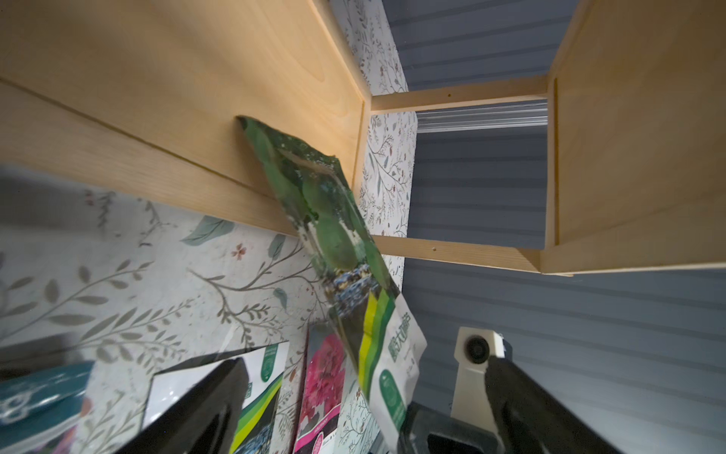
- claw tip to the seed bag at (376, 328) distance: 54 mm
